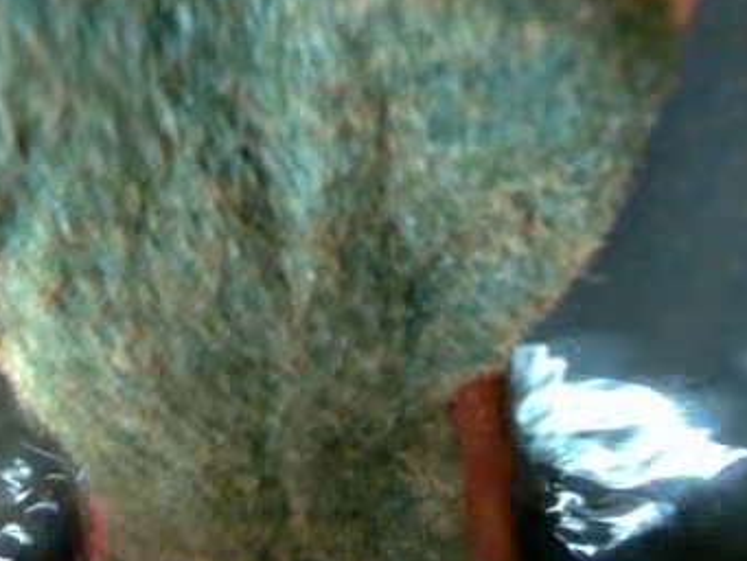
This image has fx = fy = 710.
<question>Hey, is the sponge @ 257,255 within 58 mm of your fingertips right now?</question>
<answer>Yep.</answer>
